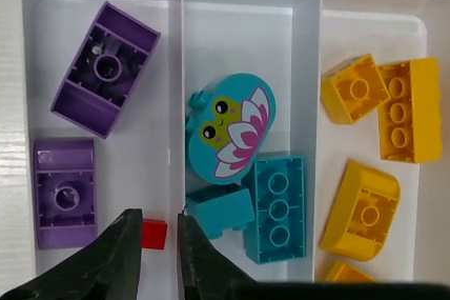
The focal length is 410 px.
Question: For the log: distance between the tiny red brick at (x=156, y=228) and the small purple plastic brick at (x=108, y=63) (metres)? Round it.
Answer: 0.10 m

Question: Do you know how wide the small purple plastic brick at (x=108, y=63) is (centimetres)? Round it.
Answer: 3 cm

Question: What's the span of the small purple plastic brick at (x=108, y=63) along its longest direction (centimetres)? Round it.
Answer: 6 cm

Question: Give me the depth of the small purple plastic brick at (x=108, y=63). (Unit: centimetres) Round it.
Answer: 20 cm

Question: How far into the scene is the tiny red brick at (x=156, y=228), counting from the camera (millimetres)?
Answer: 246 mm

